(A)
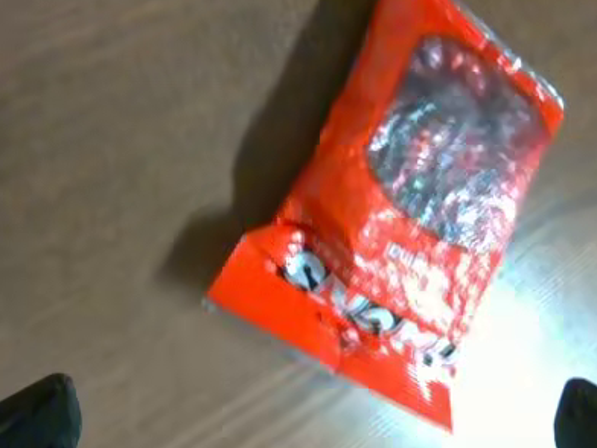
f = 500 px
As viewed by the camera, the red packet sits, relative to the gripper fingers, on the right.
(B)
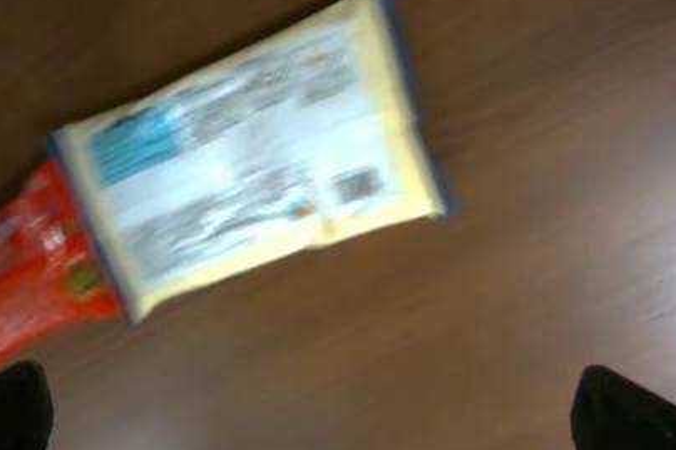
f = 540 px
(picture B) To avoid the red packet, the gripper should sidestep right.
